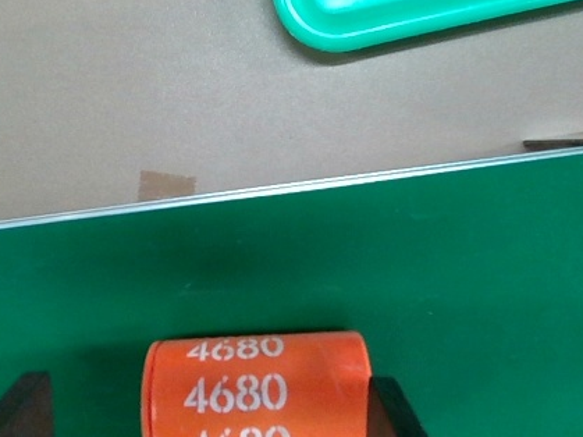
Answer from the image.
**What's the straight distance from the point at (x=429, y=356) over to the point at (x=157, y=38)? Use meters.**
Close to 0.197 meters.

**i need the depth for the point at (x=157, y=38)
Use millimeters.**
Approximately 266 millimeters.

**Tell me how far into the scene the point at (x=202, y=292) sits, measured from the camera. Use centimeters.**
Looks like 21.7 centimeters.

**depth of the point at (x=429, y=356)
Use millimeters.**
Roughly 227 millimeters from the viewpoint.

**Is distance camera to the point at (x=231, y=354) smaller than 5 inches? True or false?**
false

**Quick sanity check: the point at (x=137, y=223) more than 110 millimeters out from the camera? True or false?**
true

